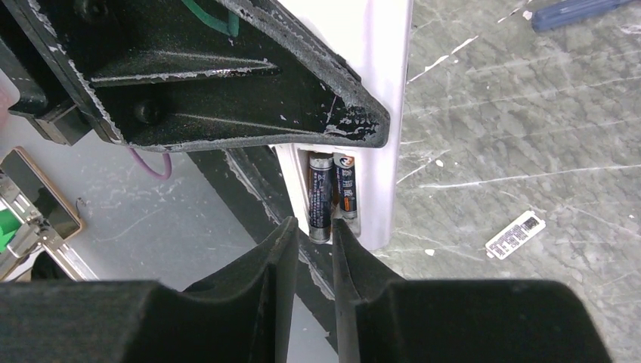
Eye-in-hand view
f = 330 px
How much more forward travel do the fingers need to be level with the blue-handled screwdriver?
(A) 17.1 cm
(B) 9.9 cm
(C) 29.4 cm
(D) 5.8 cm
A
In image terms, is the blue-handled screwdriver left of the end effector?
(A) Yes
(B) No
B
